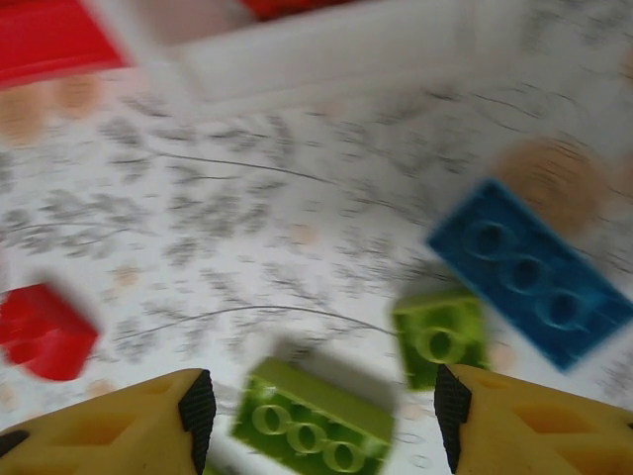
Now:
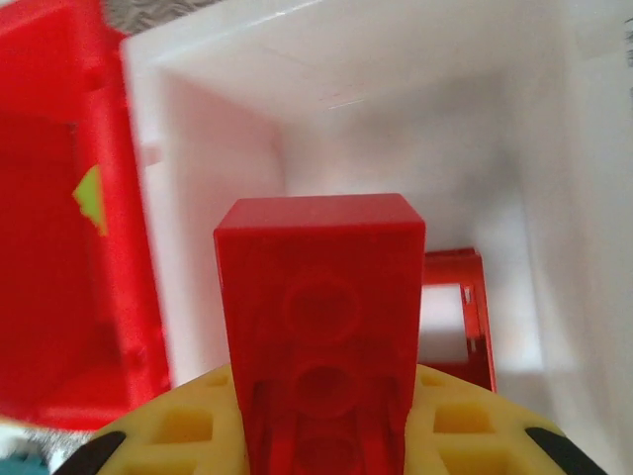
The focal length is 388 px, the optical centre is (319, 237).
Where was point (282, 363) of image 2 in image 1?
moved
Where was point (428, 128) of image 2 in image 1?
out of view
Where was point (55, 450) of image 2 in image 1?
out of view
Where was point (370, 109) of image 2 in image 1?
out of view
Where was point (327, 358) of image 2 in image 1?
moved
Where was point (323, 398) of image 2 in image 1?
moved
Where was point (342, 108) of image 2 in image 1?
out of view
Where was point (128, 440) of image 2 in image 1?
on the gripper
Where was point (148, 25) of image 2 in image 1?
out of view
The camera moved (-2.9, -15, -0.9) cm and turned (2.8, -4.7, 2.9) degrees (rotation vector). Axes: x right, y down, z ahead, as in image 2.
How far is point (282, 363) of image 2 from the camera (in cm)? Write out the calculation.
Match in image 1: it moved, so can't triangulate
Depth ≈ 6.2 cm
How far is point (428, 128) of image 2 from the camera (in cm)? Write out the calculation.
Match in image 1: out of view, so can't triangulate
Depth ≈ 16.0 cm
